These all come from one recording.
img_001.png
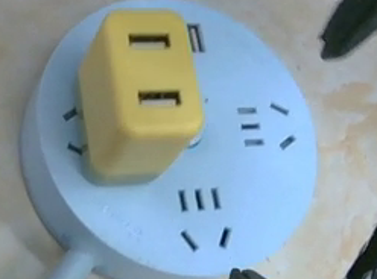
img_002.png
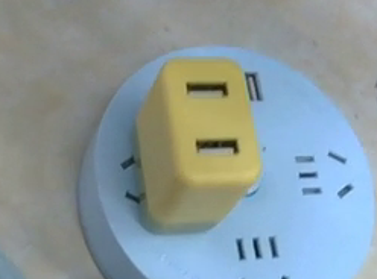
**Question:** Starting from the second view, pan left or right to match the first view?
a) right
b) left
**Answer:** a

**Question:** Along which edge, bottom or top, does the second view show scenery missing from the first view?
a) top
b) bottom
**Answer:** a

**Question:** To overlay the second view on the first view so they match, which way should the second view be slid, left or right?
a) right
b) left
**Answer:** b

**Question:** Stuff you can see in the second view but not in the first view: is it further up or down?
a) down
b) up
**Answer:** b

